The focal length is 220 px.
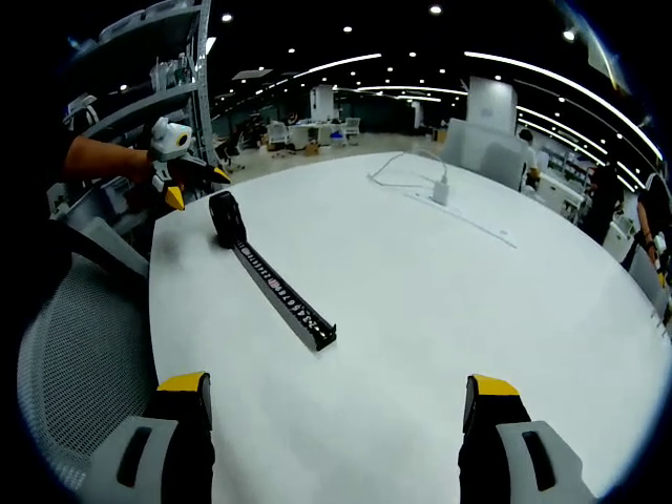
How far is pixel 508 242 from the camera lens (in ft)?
1.14

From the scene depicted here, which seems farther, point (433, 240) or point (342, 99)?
point (342, 99)

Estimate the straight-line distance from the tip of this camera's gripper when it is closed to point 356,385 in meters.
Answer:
0.07

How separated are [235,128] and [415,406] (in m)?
5.64

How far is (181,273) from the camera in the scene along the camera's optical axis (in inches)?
11.42

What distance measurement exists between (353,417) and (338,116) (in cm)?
575.4

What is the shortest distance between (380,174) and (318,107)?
202.86 inches

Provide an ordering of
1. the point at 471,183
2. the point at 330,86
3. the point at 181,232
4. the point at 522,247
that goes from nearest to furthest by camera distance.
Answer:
the point at 522,247 → the point at 181,232 → the point at 471,183 → the point at 330,86

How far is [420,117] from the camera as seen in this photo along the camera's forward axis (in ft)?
14.59

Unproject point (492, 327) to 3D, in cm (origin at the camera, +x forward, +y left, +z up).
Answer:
(21.0, -18.1, -7.1)

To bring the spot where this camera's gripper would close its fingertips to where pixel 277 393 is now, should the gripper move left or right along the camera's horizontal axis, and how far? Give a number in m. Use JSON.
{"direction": "left", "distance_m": 0.058}

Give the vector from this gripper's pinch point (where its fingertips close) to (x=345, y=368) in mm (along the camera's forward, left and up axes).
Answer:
(63, -2, -30)

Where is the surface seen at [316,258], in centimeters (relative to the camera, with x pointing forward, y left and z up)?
(30.9, 3.1, 1.1)

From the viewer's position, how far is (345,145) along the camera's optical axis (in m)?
4.32

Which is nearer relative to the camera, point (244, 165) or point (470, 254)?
point (470, 254)

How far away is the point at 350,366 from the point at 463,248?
0.894ft

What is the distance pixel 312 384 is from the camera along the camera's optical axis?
17.5 cm

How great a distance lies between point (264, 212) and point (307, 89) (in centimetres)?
565.6

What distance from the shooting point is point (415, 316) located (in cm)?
23.0

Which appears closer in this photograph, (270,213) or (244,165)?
(270,213)

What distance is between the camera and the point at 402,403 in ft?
0.52

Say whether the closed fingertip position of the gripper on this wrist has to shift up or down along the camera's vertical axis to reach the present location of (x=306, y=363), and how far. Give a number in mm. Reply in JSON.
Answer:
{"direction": "down", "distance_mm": 28}

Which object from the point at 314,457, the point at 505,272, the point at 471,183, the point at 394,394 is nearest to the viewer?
the point at 314,457

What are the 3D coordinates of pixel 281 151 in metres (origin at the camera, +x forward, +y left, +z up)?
(4.060, 1.179, 2.388)

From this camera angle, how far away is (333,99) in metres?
4.29

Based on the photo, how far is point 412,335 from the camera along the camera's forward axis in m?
0.21

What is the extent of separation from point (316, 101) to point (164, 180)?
5.47m
